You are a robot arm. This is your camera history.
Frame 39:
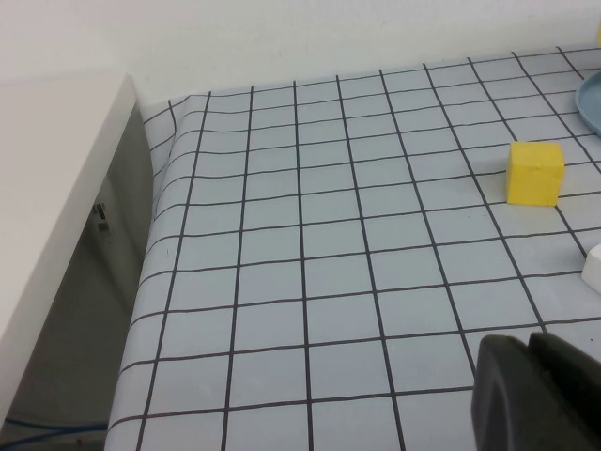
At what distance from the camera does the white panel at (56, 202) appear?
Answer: It's about 0.489 metres away.
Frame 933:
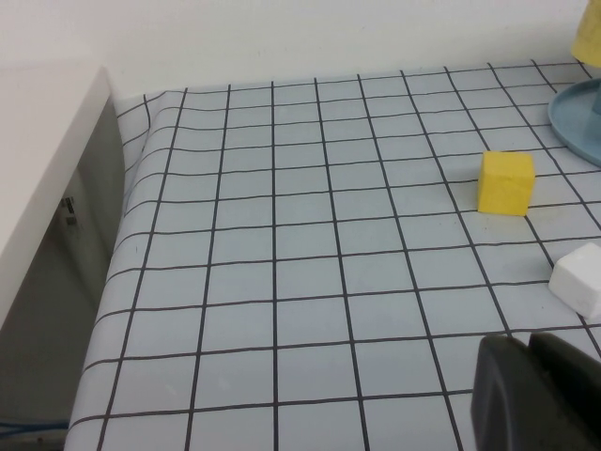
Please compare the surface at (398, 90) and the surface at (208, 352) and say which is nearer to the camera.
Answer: That would be the surface at (208, 352).
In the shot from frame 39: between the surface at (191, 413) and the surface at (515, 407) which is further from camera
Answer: The surface at (191, 413), I'd say.
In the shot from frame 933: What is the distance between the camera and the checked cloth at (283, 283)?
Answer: I'd estimate 0.432 metres.
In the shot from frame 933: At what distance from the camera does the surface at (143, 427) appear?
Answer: The camera is 0.344 metres from the surface at (143, 427).
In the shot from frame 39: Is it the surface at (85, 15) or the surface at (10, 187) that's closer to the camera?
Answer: That's the surface at (10, 187).
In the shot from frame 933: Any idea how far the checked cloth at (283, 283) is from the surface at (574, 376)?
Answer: About 0.342 metres.
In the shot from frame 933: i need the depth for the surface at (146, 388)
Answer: 0.366 metres or so.
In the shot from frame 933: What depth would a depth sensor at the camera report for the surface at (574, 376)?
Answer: The depth is 0.095 metres.
